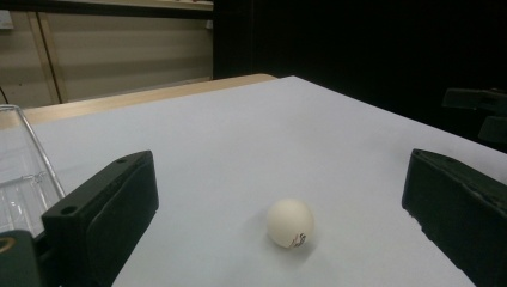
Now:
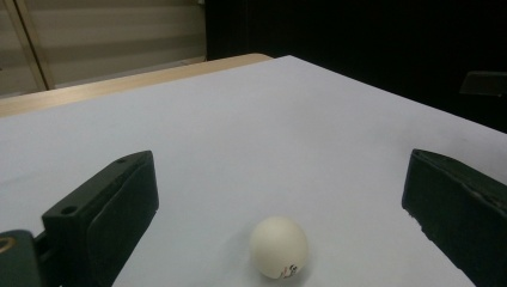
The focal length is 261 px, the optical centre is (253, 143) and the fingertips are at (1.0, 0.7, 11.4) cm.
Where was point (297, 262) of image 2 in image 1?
[305, 232]
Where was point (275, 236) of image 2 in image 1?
[289, 211]
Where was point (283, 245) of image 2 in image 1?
[295, 218]
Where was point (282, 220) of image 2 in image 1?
[294, 200]
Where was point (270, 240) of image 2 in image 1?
[285, 215]
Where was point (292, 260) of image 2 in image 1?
[302, 230]
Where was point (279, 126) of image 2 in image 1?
[284, 135]
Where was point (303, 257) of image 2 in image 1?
[310, 231]
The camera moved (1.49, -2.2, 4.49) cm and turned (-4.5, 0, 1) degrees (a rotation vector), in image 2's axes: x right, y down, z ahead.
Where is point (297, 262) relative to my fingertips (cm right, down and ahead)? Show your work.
Match in image 1: (305, 232)
Lens distortion: small
With the camera's turn undone = (305, 232) rotated by (4.5, 0, -1) degrees = (305, 209)
Disparity in y = 209 - 262 = -53 px
Pixels from centre = 209 - 143 = 66 px
Depth = (focal length * move down - pixels from centre * move ahead) / disparity = (261 * (-2.2) - 66 * 4.49) / (-53) = (-574.2 - 296.34) / (-53) = -870.54 / (-53) = 16.4 cm
Right of the camera = (x - centre x) * depth / focal length = (297 - 253) * 16.4 / 261 = 2.8 cm
Down from the camera = (y - centre y) * depth / focal length = (262 - 143) * 16.4 / 261 = 7.5 cm
From the fingertips = (right, down, depth) - fingertips = (2.8, 7.5, 16.4) - (1.0, 0.7, 11.4) = (1.8, 6.8, 5.0) cm
Would the fingertips close on that exact spot? no
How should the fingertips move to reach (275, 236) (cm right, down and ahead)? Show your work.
Match in image 1: (289, 211)
Lens distortion: small
With the camera's turn undone = (289, 211) rotated by (4.5, 0, -1) degrees = (289, 189)
Disparity in y = 189 - 236 = -47 px
Pixels from centre = 189 - 143 = 46 px
Depth = (focal length * move down - pixels from centre * move ahead) / disparity = (261 * (-2.2) - 46 * 4.49) / (-47) = (-574.2 - 206.54) / (-47) = -780.74 / (-47) = 16.6 cm
Right of the camera = (x - centre x) * depth / focal length = (275 - 253) * 16.6 / 261 = 1.4 cm
Down from the camera = (y - centre y) * depth / focal length = (236 - 143) * 16.6 / 261 = 5.9 cm
From the fingertips = (right, down, depth) - fingertips = (1.4, 5.9, 16.6) - (1.0, 0.7, 11.4) = (0.4, 5.2, 5.2) cm
Would the fingertips close on that exact spot? no
